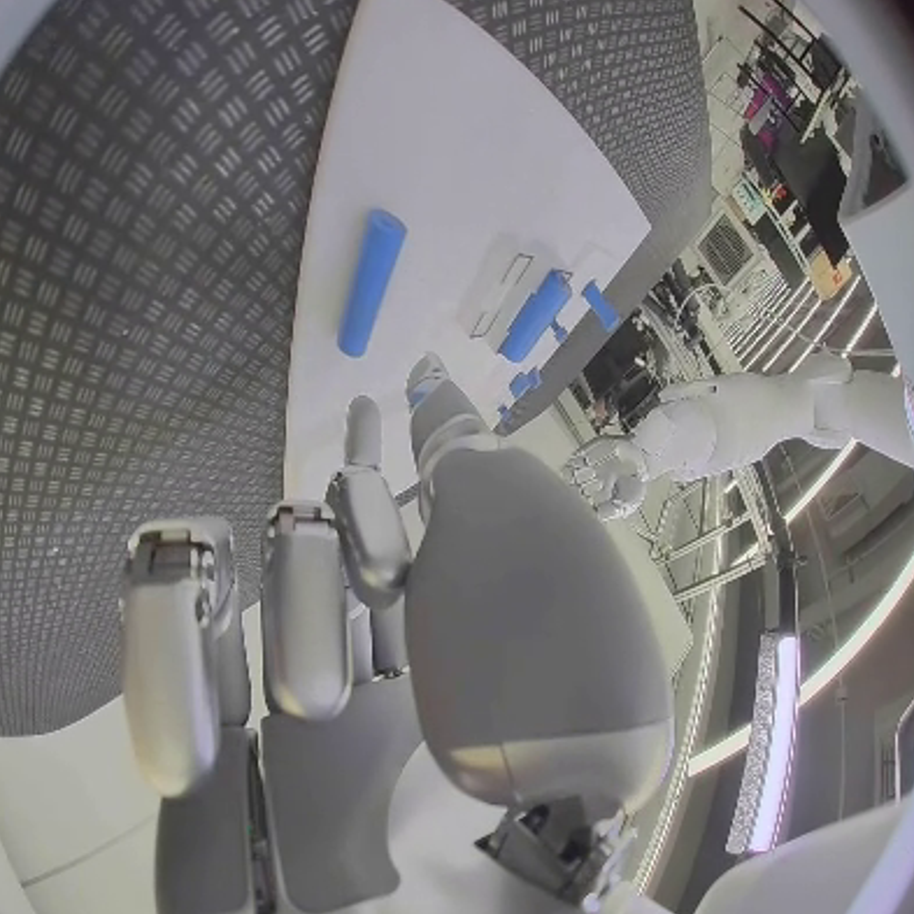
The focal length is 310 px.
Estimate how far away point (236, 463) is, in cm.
15.9
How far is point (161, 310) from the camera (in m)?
0.074
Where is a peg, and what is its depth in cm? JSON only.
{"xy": [368, 280], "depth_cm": 10.5}
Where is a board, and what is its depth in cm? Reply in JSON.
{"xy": [433, 143], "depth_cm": 8.7}
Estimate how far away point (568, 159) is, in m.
0.123
